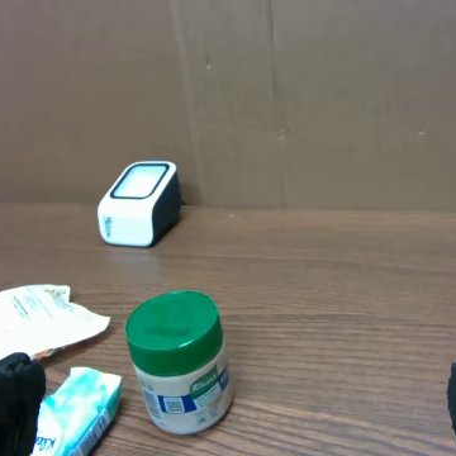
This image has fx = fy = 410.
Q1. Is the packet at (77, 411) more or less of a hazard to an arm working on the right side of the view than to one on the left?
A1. Less

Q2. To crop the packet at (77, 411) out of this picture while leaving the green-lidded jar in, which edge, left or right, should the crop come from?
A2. Left

